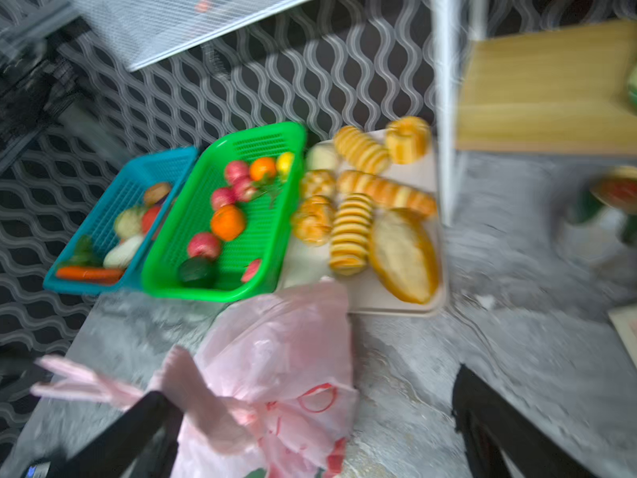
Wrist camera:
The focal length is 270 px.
The lateral offset of the can at column 617, row 210 from the gripper fingertips is 0.290 metres right.
Along the tool axis, the can at column 617, row 210 sits beyond the tool tip by 0.174 metres.
